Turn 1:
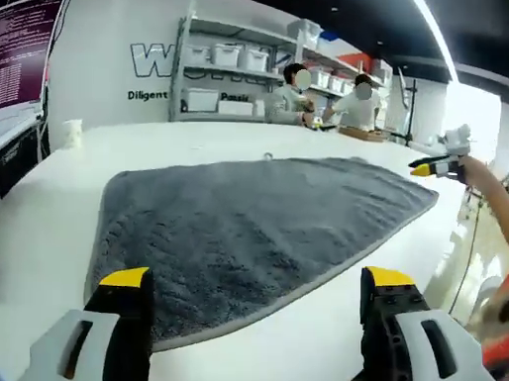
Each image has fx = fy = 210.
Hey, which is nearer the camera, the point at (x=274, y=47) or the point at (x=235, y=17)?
point at (x=235, y=17)
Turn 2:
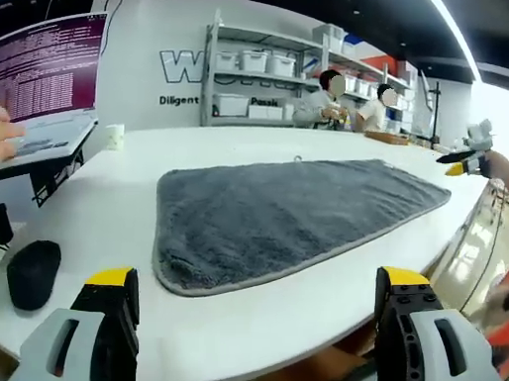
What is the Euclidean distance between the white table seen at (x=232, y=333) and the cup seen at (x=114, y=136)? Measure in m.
0.71
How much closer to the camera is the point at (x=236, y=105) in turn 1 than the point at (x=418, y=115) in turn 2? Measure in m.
1.59
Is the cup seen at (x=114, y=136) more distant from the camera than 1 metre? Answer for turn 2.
Nope
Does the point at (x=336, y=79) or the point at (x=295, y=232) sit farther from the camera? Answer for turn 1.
point at (x=336, y=79)
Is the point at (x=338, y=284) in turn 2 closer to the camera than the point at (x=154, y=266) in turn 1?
Nope
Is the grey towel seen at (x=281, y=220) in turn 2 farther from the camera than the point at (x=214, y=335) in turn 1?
Yep
